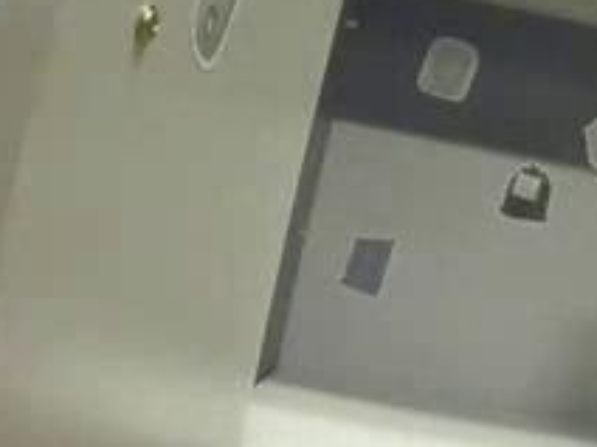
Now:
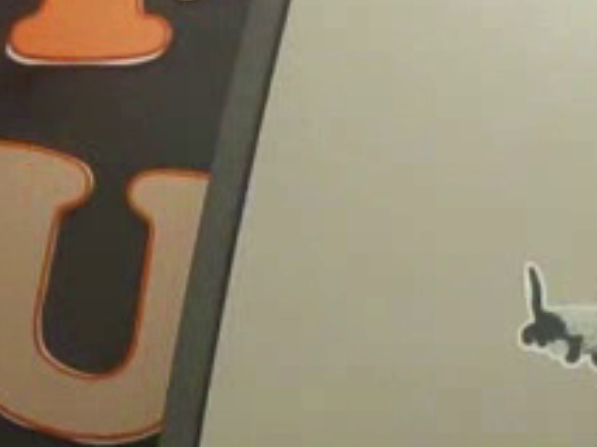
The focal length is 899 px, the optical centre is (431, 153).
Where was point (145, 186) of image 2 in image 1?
hidden
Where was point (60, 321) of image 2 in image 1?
hidden
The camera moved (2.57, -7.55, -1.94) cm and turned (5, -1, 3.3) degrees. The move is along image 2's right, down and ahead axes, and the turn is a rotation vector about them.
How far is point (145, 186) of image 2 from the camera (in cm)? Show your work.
In image 1: hidden, so can't triangulate
Estimated depth ≈ 96.8 cm
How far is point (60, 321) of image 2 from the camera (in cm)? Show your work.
In image 1: hidden, so can't triangulate
Estimated depth ≈ 92.1 cm
